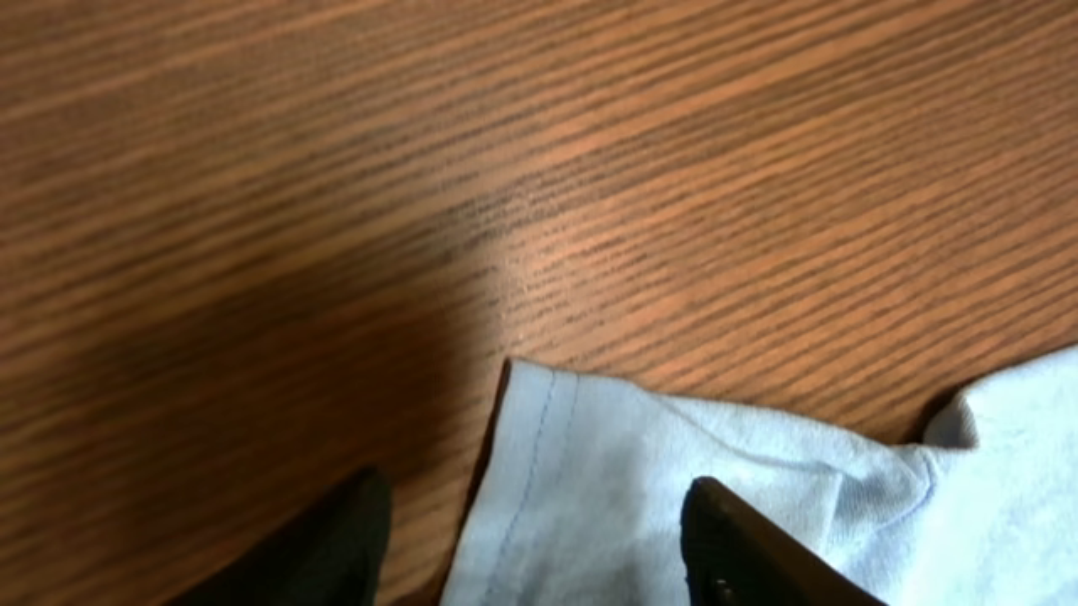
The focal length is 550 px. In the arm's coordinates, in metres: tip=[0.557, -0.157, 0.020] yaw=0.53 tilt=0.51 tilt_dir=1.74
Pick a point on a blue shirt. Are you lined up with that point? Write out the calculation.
Blue shirt: pixel (588, 472)
Where the gripper would land: (518, 463)
Error right in the picture: about 0.015 m
Error up in the picture: about -0.003 m
Picture right, in the arm's axes = (cos(yaw), sin(yaw)) = (cos(0.53), sin(0.53)) = (0.863, 0.506)
Picture up, in the arm's axes = (-sin(yaw), cos(yaw)) = (-0.506, 0.863)
Move = error right * picture right + error up * picture up = 0.015 * (0.863, 0.506) + (-0.003) * (-0.506, 0.863) = (0.014, 0.005) m
Target = tip + move = (0.557, -0.157) + (0.014, 0.005) = (0.571, -0.152) m
Length of the move = sqrt(0.014^2 + 0.005^2) = 0.015 m
Lined up (within 0.02 m)? 0.015 < 0.02, so yes
